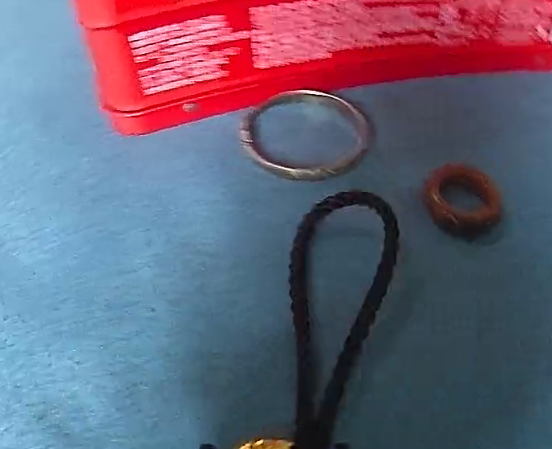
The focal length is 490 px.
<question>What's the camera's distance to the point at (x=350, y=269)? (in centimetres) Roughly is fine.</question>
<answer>Close to 15 centimetres.</answer>
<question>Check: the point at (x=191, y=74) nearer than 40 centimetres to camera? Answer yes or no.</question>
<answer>Yes</answer>
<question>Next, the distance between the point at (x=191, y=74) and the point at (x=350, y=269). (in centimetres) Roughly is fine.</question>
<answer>~10 centimetres</answer>
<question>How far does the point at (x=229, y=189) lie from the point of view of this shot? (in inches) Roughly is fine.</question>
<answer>It's about 7 inches away.</answer>
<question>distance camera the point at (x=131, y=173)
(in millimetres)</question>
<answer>I'd estimate 183 millimetres.</answer>
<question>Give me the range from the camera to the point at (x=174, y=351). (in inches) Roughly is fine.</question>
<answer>5 inches.</answer>
